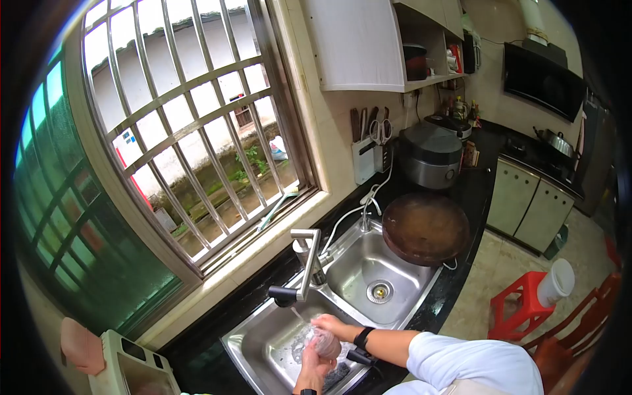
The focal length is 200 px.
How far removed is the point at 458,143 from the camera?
0.690 meters

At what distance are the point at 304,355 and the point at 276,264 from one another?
0.375 m

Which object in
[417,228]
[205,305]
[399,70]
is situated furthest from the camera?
[417,228]

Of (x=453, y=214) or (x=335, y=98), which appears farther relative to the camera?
(x=453, y=214)

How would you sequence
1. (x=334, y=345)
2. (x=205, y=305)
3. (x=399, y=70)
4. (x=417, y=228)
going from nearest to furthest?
(x=399, y=70) < (x=334, y=345) < (x=205, y=305) < (x=417, y=228)

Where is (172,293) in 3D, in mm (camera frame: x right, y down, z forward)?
(-485, 280, 487)

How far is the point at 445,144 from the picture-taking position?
2.340ft

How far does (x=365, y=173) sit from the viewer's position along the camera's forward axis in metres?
0.854

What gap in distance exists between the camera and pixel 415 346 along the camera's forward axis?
0.916 feet

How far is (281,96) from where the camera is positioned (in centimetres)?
62.0

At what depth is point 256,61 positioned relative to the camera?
53.0 centimetres

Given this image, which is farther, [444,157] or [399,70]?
[444,157]

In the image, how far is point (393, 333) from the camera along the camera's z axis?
0.354m

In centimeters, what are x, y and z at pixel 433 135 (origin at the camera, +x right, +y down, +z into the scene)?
(51.4, -33.3, 77.6)

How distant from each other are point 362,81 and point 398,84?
0.108m

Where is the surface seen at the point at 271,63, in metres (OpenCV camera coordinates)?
(-0.165, -0.484, 0.540)

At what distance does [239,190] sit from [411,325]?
4056 mm

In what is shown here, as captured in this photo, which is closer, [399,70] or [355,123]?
[399,70]

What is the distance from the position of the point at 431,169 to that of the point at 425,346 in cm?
71.3

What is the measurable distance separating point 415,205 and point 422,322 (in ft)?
1.505

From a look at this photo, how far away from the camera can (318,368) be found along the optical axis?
36.6 centimetres

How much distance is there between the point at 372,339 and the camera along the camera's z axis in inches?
14.87

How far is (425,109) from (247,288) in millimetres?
1606
